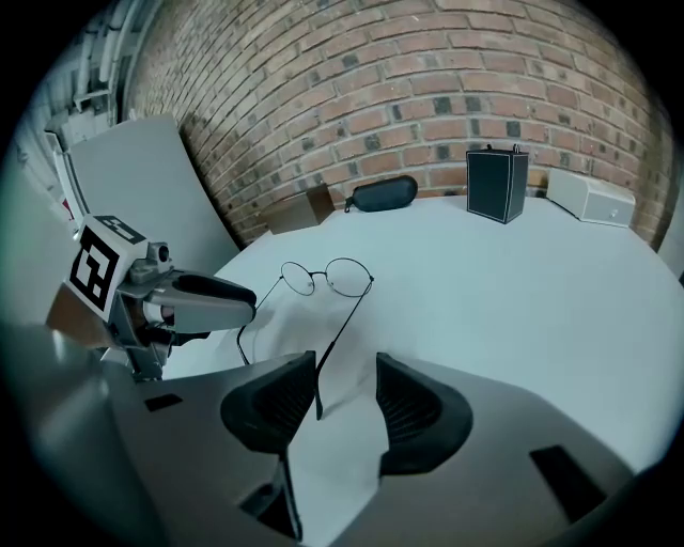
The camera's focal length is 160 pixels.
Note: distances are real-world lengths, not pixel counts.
Prompt: Find the distance between pixel (269, 335) and pixel (476, 356).
Response: About 275 millimeters

Prompt: Find the distance between pixel (258, 153) and pixel (234, 189).
Response: About 250 millimeters

Prompt: Find the distance between pixel (218, 207) and pixel (335, 161).
Response: About 759 millimeters

Prompt: Looking at this photo, is pixel (335, 161) farther from the camera than pixel (476, 356)?
Response: Yes

Prompt: Distance from camera to pixel (234, 189): does it exceed 1400 millimeters?
Response: No

Prompt: Compute the depth of pixel (269, 335) in camera coordinates.
Response: About 237 millimeters

Prompt: At what distance from the camera does pixel (258, 153) appear?
Response: About 468 millimeters

